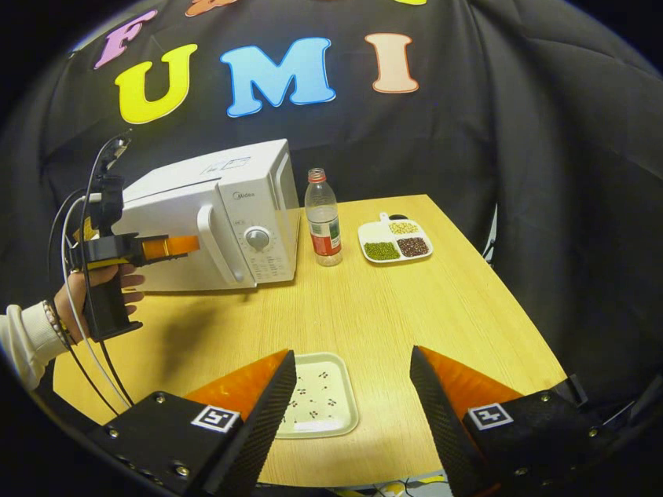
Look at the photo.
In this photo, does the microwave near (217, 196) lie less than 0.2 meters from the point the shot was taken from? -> No
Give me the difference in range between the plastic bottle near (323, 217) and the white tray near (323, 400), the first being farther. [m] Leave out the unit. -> 0.175
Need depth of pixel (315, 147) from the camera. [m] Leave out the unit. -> 0.697
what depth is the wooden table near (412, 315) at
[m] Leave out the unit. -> 0.409
